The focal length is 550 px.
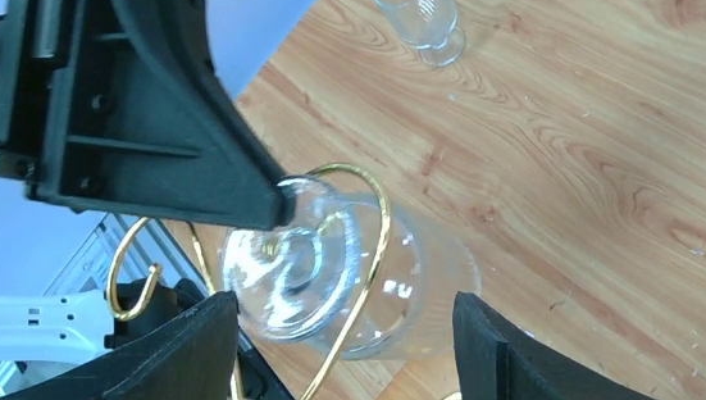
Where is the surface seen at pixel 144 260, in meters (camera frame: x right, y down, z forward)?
(-0.287, 0.084, 0.758)

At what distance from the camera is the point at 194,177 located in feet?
0.63

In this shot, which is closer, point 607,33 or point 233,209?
point 233,209

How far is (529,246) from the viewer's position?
0.51m

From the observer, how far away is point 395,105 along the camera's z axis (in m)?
0.65

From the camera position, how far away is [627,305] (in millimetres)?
449

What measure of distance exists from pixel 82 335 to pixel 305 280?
402 mm

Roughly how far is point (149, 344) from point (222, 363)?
1.12 inches

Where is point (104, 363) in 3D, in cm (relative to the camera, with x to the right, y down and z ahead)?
(-4.3, 2.8, 9.5)

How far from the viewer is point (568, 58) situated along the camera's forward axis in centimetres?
56.3

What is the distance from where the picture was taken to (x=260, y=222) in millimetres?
181

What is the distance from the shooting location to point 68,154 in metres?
0.19

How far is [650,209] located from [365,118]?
32.6 centimetres

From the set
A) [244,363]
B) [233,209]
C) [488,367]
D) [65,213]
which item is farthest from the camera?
[65,213]

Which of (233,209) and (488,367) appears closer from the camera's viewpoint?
(488,367)

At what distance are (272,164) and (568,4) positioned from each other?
1.659 ft

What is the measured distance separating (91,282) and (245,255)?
700mm

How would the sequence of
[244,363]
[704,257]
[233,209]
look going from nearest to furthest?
[233,209]
[704,257]
[244,363]

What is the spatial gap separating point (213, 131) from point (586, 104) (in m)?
0.45

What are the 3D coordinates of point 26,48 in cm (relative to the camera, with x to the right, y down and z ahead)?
(-11.5, -5.3, 19.9)

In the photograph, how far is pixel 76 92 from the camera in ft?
0.64

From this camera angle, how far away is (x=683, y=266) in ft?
1.45

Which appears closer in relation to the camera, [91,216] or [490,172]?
[490,172]
